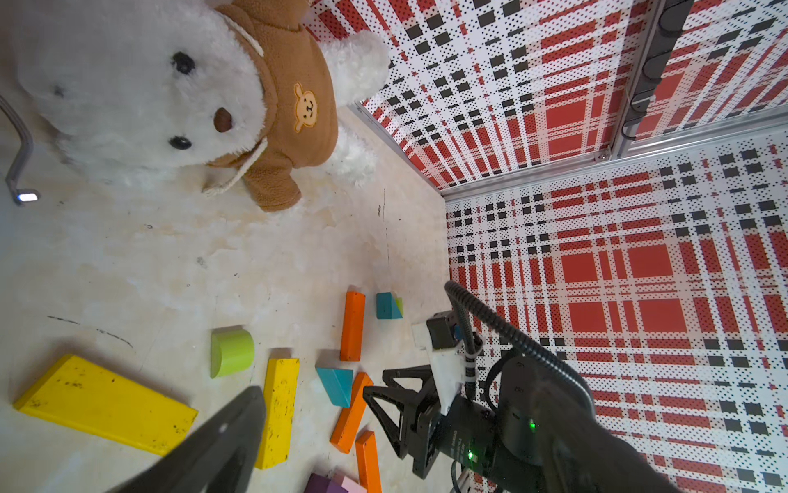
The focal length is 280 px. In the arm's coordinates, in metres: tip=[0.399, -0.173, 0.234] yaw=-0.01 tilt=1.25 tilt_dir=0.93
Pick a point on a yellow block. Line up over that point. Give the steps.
Yellow block: pixel (83, 397)
Spot straight below the gripper: (141, 386)
Gap right in the image ≈ -0.027 m
Gap up in the image ≈ -0.004 m
Image right, in the arm's axes = (cos(yaw), sin(yaw)) = (cos(-0.01), sin(-0.01)) = (1.000, -0.010)
Image up, in the arm's axes = (-sin(yaw), cos(yaw)) = (0.010, 1.000)
Move = gap right * image right + gap up * image up = -0.027 * (1.000, -0.010) + (-0.004) * (0.010, 1.000) = (-0.027, -0.004) m
Target = tip + move = (0.399, -0.173) + (-0.027, -0.004) = (0.372, -0.177) m
Distance to move = sqrt((-0.027)^2 + (-0.004)^2) = 0.027 m
Lined up to begin with (within 0.02 m)? 0.027 >= 0.02, so no
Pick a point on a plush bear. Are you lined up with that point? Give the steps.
Plush bear: pixel (162, 84)
Spot straight below the gripper: (141, 386)
Gap right in the image ≈ -0.063 m, after correcting for the viewing angle (in raw pixels, the point is right of the landing spot)
Gap up in the image ≈ 0.152 m
Image right, in the arm's axes = (cos(yaw), sin(yaw)) = (cos(-0.01), sin(-0.01)) = (1.000, -0.010)
Image up, in the arm's axes = (-sin(yaw), cos(yaw)) = (0.010, 1.000)
Move = gap right * image right + gap up * image up = -0.063 * (1.000, -0.010) + 0.152 * (0.010, 1.000) = (-0.061, 0.153) m
Target = tip + move = (0.399, -0.173) + (-0.061, 0.153) = (0.338, -0.020) m
Distance to move = sqrt((-0.061)^2 + 0.153^2) = 0.165 m
Lined up (within 0.02 m)? 0.165 >= 0.02, so no
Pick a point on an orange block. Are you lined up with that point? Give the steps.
Orange block: pixel (346, 428)
Spot straight below the gripper: (141, 386)
Gap right in the image ≈ 0.229 m
Gap up in the image ≈ -0.055 m
Image right, in the arm's axes = (cos(yaw), sin(yaw)) = (cos(-0.01), sin(-0.01)) = (1.000, -0.010)
Image up, in the arm's axes = (-sin(yaw), cos(yaw)) = (0.010, 1.000)
Move = gap right * image right + gap up * image up = 0.229 * (1.000, -0.010) + (-0.055) * (0.010, 1.000) = (0.228, -0.057) m
Target = tip + move = (0.399, -0.173) + (0.228, -0.057) = (0.627, -0.230) m
Distance to move = sqrt(0.228^2 + (-0.057)^2) = 0.235 m
Lined up (within 0.02 m)? 0.235 >= 0.02, so no
